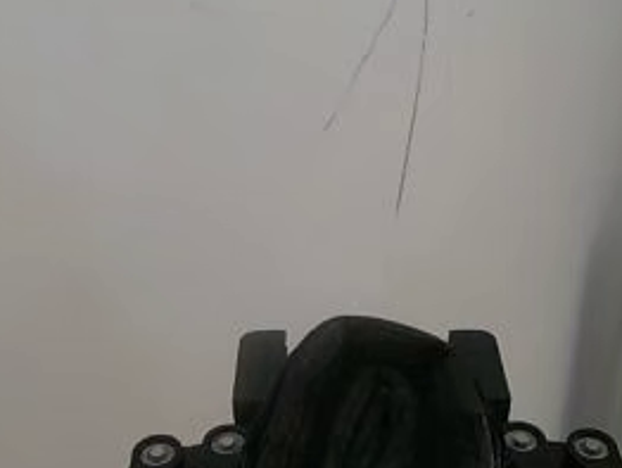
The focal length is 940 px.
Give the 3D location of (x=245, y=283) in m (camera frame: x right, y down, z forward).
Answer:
(-0.025, 0.019, 0.359)

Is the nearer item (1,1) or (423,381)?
(423,381)

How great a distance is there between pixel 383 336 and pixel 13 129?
4.92 inches

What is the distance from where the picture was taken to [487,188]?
23.37 inches

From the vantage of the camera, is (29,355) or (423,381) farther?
(29,355)

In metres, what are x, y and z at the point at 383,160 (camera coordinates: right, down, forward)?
(0.035, -0.034, 0.447)

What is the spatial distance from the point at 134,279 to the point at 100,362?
0.092 ft

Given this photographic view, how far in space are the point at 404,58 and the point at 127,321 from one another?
21.5 centimetres

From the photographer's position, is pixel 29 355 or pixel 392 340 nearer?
pixel 392 340

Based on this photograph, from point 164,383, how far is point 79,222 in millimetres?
75

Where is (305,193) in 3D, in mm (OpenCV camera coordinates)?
(-2, -16, 390)

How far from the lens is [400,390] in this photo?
0.505 feet

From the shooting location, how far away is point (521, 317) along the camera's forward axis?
73.3cm

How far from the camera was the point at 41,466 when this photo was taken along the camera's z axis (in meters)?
0.264

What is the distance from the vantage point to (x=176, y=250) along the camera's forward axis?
31.2 cm

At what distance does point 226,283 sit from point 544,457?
213 mm

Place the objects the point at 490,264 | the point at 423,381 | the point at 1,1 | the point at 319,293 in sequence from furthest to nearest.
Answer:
the point at 490,264, the point at 319,293, the point at 1,1, the point at 423,381

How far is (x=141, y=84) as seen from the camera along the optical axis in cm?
28.2

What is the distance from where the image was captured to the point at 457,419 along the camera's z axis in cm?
14.8

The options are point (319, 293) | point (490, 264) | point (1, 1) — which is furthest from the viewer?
point (490, 264)

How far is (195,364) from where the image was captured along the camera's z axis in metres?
0.332

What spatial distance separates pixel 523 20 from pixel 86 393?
41.2cm

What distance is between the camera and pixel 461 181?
55.3cm
